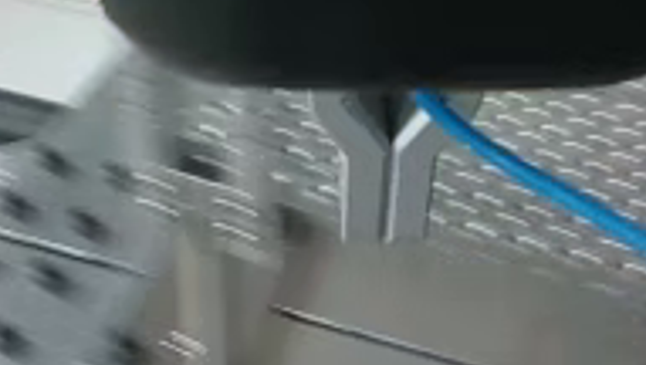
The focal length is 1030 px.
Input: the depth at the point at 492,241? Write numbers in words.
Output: forty centimetres
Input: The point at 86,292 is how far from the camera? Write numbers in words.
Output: thirty-six centimetres
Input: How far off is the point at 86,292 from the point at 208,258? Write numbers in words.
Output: five centimetres
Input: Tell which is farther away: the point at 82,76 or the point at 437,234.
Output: the point at 82,76
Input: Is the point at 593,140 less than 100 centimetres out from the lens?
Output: yes
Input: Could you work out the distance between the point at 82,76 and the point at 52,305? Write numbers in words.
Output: one hundred thirty-seven centimetres
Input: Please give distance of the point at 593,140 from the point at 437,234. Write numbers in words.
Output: ten centimetres
